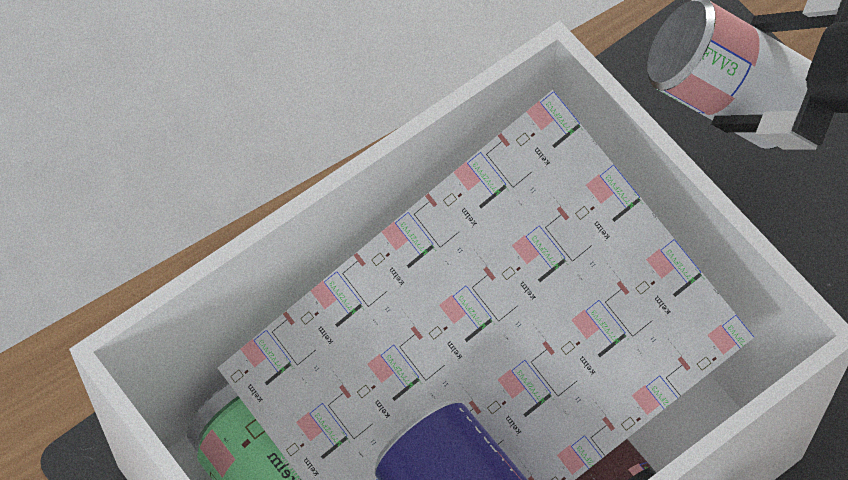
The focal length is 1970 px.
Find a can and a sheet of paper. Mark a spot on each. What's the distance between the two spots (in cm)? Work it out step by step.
Can: at (725, 66), depth ~ 140.9 cm
Sheet of paper: at (495, 317), depth ~ 131.2 cm
Offset in the image plane ~ 24.3 cm
Depth offset = 140.9 - 131.2 = 9.7 cm
Straight-line distance = sqrt(offset in the image plane**2 + depth offset**2) = sqrt(24.3**2 + 9.7**2) = 26.2 cm
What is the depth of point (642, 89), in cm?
158.3
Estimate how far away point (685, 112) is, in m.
1.573
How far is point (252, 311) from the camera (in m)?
1.358
